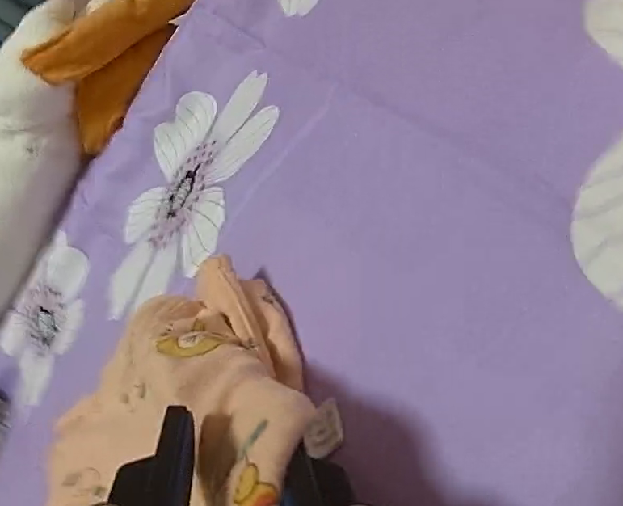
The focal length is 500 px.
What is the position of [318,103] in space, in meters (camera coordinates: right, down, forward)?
(0.007, -0.097, 0.314)

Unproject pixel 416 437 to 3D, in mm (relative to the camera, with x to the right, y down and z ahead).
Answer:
(33, 55, 141)

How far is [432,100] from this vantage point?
0.223m

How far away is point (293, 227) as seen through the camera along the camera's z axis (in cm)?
25.8

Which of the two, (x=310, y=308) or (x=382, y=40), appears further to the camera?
(x=382, y=40)

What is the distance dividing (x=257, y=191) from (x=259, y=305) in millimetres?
118

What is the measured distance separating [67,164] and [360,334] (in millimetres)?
499

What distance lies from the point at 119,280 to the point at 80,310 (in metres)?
0.105

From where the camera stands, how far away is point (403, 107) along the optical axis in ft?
0.778

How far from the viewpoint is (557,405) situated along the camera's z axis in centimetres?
11.5

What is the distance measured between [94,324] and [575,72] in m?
0.443

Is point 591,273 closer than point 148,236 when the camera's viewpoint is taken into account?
Yes

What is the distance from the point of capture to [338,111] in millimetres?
288

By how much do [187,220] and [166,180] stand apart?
124 millimetres

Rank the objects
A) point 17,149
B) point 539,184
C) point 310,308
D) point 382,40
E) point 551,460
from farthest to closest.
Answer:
point 17,149
point 382,40
point 310,308
point 539,184
point 551,460

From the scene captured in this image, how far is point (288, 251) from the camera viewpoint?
0.819 ft

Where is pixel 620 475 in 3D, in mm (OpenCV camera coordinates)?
(76, 49, 92)

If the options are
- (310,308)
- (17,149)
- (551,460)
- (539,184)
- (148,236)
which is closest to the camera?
(551,460)

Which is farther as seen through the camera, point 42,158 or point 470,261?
point 42,158

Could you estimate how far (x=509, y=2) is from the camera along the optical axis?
21.3 cm

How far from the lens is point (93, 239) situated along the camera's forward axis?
1.764ft

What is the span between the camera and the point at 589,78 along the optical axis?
156 mm

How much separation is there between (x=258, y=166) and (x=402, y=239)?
0.544 ft
